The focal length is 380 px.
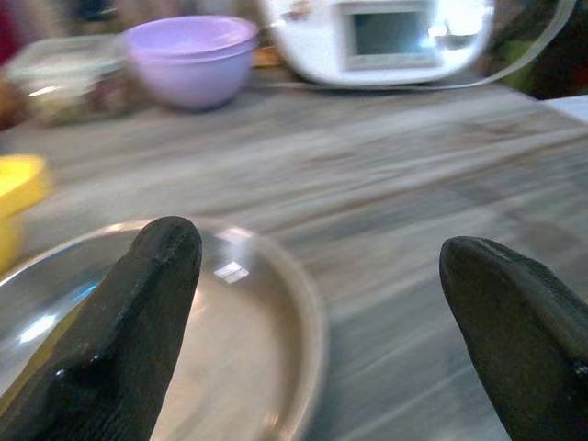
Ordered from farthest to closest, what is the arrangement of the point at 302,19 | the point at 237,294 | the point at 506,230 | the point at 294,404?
the point at 302,19
the point at 506,230
the point at 237,294
the point at 294,404

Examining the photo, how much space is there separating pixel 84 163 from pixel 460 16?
1.389ft

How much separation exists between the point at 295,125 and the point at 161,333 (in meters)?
0.306

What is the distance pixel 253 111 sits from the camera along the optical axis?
0.376 meters

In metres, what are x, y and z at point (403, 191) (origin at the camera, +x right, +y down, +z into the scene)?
(0.076, -0.021, 0.270)

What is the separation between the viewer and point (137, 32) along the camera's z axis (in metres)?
0.371

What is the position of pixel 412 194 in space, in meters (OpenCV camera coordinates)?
(0.081, -0.019, 0.266)

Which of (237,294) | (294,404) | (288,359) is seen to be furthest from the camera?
(237,294)

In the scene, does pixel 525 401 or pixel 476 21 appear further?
pixel 476 21

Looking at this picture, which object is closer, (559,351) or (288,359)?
(559,351)

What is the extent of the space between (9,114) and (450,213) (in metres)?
0.411

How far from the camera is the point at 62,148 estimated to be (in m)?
0.320

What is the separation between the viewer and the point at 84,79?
34.9 centimetres

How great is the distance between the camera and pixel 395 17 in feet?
1.364

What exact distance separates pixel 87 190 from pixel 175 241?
0.768 ft

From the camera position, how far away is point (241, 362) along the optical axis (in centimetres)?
16.0

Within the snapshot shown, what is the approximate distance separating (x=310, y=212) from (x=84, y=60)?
265 mm

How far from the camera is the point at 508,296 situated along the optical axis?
2.88 inches

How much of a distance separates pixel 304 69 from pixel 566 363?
419 mm

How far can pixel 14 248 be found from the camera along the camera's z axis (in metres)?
0.184

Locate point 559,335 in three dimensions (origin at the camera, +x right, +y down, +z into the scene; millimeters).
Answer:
(42, 19, 61)

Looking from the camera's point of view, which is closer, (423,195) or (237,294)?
(237,294)

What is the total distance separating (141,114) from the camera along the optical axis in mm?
367
